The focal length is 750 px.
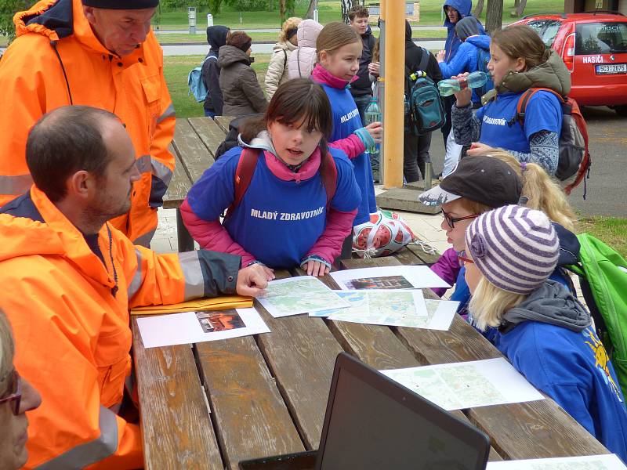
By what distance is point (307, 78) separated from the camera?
11.3ft

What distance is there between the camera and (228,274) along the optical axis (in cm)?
297

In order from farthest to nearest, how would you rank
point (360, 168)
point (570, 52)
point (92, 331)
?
point (570, 52), point (360, 168), point (92, 331)

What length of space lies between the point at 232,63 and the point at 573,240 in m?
6.28

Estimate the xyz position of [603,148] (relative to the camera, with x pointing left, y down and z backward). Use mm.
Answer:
(-4147, -1240, -10727)

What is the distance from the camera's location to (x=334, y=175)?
346cm

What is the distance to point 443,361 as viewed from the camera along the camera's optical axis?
2453mm

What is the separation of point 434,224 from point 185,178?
264 cm

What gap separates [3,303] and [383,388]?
1072 mm

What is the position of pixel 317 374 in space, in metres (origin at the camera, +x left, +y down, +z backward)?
(-0.01, 0.45, -2.41)

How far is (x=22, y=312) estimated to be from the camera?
2023mm

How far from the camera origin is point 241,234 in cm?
342

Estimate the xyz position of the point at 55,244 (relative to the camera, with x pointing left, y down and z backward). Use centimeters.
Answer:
(76, 3, -221)

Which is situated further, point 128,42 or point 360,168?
point 360,168

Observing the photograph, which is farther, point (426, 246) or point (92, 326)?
point (426, 246)

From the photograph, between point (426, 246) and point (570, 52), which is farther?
point (570, 52)

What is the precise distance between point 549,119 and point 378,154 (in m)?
4.21

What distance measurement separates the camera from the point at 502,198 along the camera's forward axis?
3.02m

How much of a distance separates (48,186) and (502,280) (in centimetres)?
147

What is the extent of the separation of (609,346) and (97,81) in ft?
7.88

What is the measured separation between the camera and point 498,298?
246 centimetres

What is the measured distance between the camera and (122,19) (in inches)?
124

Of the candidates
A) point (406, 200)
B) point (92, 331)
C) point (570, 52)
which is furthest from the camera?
point (570, 52)
